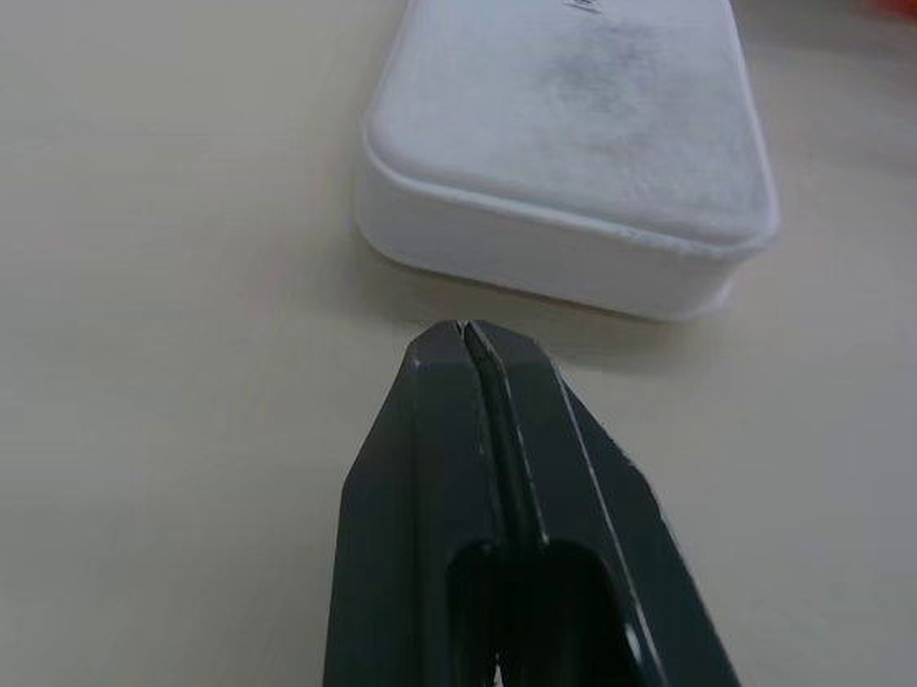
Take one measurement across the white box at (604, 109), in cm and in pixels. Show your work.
Real size ≈ 7.7 cm
Edges: (369, 109), (755, 109)
Size in pixels = 755 - 369 = 386 px
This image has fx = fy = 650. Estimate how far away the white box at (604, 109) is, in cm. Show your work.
Distance = focal length · real size / size in pixels = 650 · 7.7 / 386 = 13.0 cm
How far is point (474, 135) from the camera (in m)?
0.116
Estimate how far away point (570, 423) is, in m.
0.065
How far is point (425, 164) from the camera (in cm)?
11.2
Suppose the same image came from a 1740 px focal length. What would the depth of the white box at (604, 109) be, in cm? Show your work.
Distance = focal length · real size / size in pixels = 1740 · 7.7 / 386 = 34.7 cm
